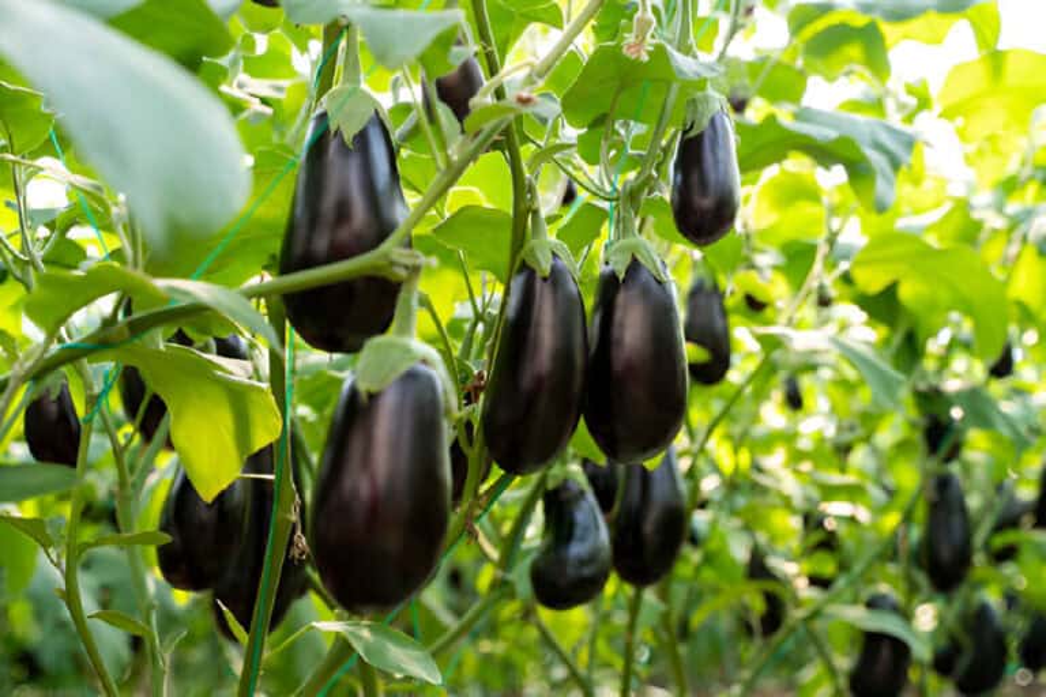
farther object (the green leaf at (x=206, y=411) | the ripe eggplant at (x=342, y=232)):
the green leaf
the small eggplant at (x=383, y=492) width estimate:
8.3 cm
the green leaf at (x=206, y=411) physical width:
8.3 cm
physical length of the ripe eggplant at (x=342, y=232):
16.5 cm
